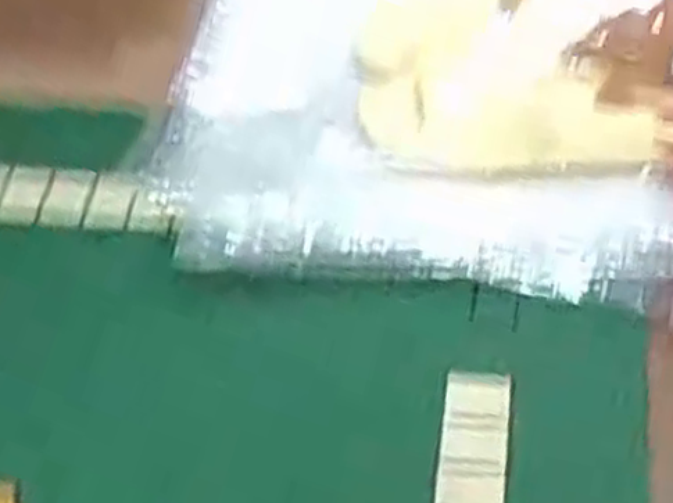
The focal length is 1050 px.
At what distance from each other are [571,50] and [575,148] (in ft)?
0.247

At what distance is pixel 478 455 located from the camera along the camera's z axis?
61.5 centimetres

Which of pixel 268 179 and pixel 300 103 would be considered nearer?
pixel 268 179

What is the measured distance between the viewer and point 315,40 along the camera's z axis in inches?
32.49

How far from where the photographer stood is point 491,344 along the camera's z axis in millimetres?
687

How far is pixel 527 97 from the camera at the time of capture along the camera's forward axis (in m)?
0.787

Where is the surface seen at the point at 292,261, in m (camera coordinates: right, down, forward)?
(-0.027, 0.006, 0.697)

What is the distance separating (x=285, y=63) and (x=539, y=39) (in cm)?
19.9

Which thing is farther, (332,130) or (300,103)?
(300,103)

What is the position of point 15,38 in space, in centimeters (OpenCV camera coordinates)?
(-29.0, -19.8, 101.7)

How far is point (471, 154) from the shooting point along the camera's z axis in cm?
80.3

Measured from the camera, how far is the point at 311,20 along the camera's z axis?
2.745 ft

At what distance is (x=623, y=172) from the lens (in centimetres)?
74.9

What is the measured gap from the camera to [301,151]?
68.6 centimetres

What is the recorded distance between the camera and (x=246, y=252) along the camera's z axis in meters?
0.698

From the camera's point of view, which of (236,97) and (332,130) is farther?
(236,97)

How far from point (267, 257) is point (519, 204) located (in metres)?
0.171

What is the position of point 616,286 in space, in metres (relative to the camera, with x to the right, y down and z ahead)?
(0.187, 0.023, 0.680)

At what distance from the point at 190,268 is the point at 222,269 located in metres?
0.020

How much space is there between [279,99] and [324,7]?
0.085 m

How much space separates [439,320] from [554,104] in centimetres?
21.0
